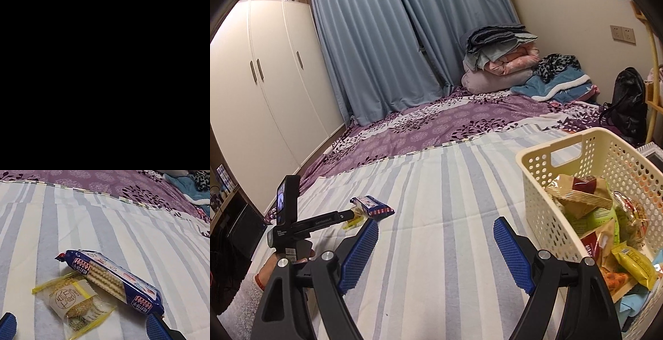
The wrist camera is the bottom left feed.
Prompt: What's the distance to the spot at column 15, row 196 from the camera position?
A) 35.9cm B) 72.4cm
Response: A)

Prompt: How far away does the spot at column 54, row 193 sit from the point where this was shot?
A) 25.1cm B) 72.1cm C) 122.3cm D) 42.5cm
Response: D)

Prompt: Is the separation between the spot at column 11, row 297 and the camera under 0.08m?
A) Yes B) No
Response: B)

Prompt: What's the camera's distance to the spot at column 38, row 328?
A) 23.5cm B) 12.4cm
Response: B)

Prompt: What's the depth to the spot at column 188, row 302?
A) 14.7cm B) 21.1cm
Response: B)

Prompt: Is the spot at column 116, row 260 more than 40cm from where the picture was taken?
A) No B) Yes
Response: A)

